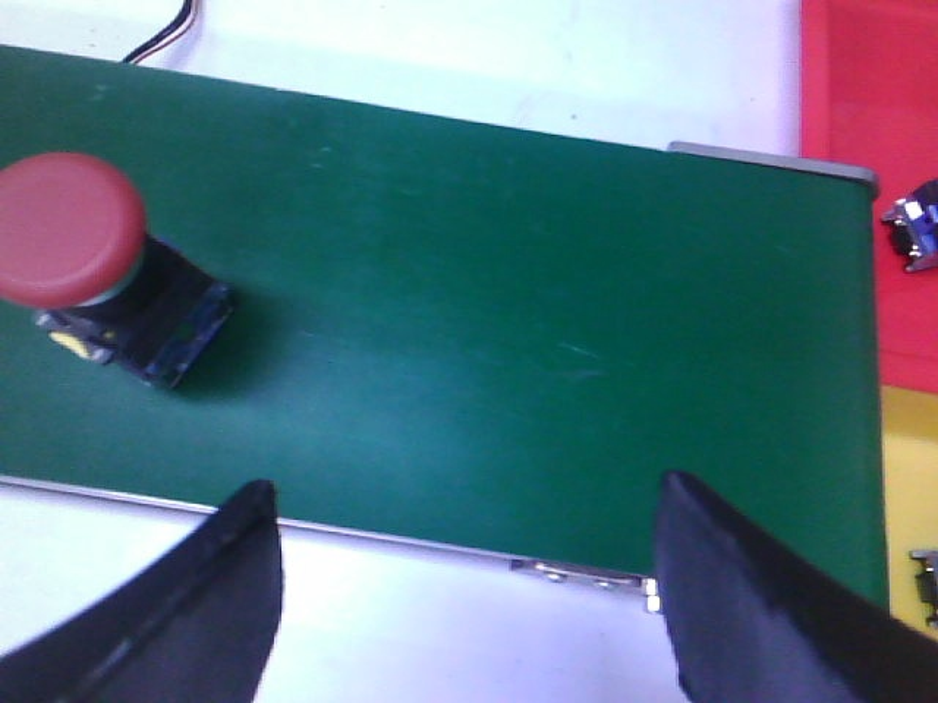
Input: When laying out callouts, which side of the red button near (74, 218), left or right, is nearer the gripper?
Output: right
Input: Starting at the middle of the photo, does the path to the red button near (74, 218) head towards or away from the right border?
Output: away from
